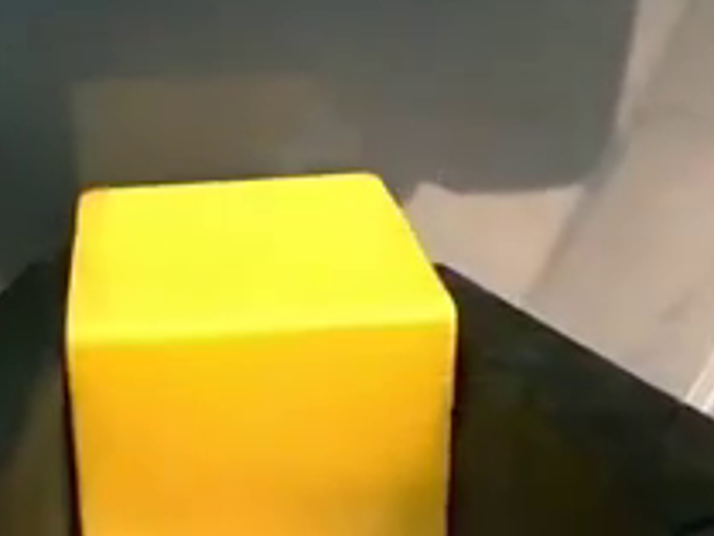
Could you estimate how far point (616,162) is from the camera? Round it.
The depth is 13cm.
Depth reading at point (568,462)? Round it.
Looks like 8cm.
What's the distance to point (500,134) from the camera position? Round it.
It's roughly 13cm from the lens.
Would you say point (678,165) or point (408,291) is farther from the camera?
Point (678,165) sits farther back.
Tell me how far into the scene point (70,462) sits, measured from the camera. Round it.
Depth: 9cm.
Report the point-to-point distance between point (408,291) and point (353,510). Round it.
2cm
